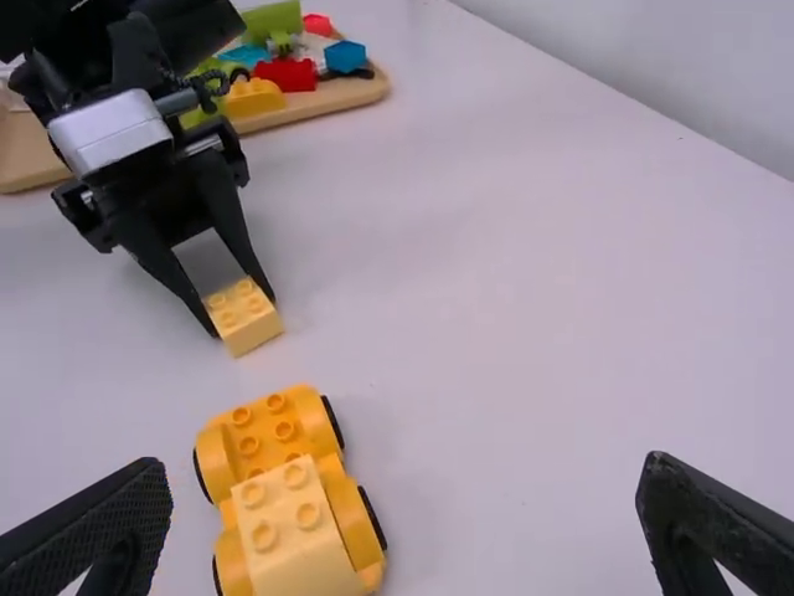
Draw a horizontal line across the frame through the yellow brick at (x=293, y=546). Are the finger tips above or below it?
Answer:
above
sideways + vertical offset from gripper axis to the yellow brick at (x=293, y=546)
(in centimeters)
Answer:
3.7 cm to the left, 7.4 cm down
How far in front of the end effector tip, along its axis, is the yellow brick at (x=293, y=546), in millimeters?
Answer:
~42 mm
